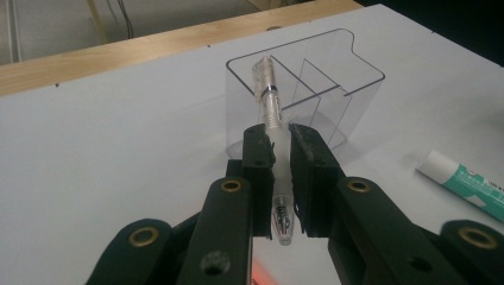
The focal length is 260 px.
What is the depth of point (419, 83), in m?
0.37
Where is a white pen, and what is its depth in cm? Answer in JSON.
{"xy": [266, 92], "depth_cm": 12.8}
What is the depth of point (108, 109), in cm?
28.4
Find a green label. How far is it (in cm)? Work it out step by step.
Position in the image: (480, 191)
Endpoints: (473, 202), (487, 180)
Size in pixels = √((487 − 473)² + (202 − 180)²) = 26 px
Actual size ≈ 2.3 cm
Distance = focal length × actual size / size in pixels = 260 × 2.3 / 26 = 23.0 cm
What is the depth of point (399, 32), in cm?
46.9
